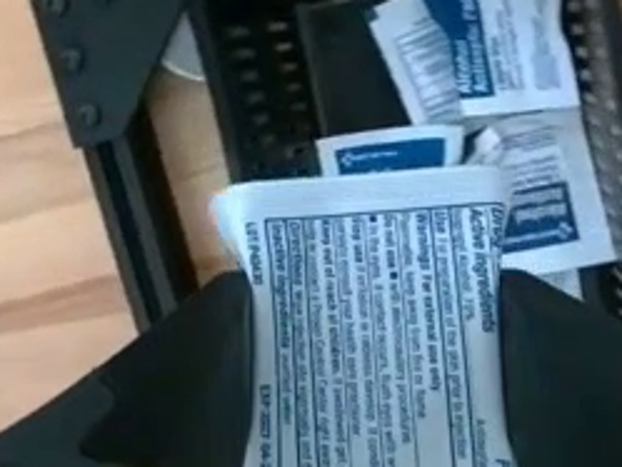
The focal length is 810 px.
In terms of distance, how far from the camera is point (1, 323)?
0.342 m

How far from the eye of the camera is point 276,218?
0.340ft

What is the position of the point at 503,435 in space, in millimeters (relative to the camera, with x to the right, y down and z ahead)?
(23, 25, 101)

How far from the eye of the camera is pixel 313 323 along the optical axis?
0.102 meters

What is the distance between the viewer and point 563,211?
24.5 centimetres

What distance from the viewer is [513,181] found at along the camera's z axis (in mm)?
250

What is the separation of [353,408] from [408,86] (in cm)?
17.2

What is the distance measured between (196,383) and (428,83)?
0.196 metres

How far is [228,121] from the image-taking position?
0.759 ft

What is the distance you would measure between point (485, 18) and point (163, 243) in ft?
0.444

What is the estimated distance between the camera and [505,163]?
250 millimetres

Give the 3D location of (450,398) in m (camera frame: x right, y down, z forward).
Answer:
(0.017, 0.020, 0.101)

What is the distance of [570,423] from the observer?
0.271 ft

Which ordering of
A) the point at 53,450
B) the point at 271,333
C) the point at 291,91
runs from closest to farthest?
the point at 53,450 → the point at 271,333 → the point at 291,91

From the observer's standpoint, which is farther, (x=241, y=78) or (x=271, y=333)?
(x=241, y=78)

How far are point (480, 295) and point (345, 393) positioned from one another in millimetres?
21

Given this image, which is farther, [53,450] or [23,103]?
[23,103]

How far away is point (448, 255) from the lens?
10.3 cm

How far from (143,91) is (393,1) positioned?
0.288 feet

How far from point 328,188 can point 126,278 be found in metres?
0.201

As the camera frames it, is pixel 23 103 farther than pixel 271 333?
Yes

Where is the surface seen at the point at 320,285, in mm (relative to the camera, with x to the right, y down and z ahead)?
(1, 6, 103)

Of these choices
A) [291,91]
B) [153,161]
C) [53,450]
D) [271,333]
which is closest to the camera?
[53,450]
